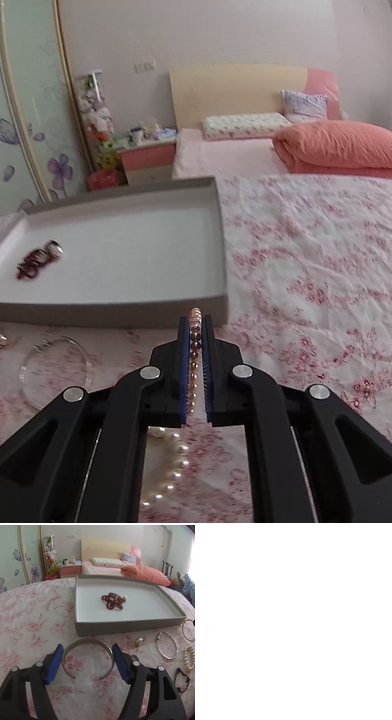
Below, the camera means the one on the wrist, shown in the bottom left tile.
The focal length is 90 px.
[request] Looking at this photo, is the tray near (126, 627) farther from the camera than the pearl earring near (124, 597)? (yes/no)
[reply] No.
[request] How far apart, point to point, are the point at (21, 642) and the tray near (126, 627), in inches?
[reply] 7.8 inches.
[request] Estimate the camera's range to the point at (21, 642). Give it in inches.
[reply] 5.1 inches.
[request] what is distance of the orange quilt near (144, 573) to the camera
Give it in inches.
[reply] 38.9 inches.
